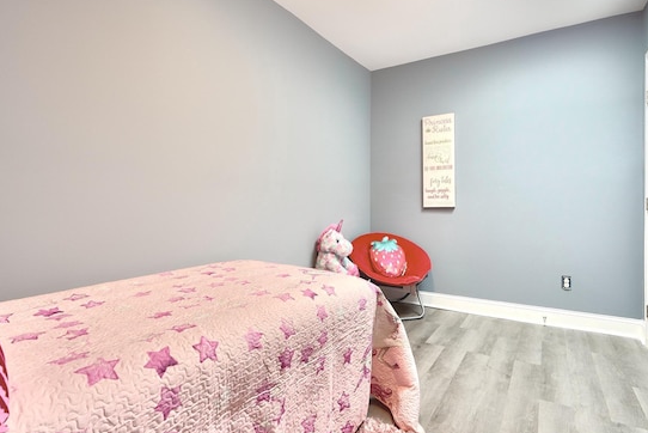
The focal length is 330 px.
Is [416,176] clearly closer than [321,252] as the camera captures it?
No

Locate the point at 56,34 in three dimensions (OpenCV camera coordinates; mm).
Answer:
(-1061, -727, 1331)

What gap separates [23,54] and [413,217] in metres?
2.99

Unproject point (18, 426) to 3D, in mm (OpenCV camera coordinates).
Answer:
(-477, 327, 540)

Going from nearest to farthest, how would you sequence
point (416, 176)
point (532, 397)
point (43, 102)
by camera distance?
1. point (43, 102)
2. point (532, 397)
3. point (416, 176)

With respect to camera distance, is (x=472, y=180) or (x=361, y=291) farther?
(x=472, y=180)

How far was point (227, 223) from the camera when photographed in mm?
2060

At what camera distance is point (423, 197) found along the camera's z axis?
3282mm

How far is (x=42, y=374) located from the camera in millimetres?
671

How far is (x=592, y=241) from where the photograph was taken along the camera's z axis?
2567 mm

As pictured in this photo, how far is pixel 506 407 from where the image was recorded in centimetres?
162

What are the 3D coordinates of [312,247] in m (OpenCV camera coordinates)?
(-0.09, 0.25, 2.78)

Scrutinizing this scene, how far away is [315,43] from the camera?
9.07 ft

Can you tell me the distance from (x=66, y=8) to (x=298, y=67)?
1528 millimetres

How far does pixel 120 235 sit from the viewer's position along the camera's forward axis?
5.13ft

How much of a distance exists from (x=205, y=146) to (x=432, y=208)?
2.24 meters

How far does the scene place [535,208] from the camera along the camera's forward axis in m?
2.77

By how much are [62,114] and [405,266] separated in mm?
2666

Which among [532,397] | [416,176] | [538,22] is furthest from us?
[416,176]

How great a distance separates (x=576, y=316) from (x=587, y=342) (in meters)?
0.30

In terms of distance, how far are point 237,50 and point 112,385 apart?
78.2 inches

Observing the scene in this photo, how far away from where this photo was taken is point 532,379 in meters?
1.87

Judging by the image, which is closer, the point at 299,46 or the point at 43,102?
the point at 43,102
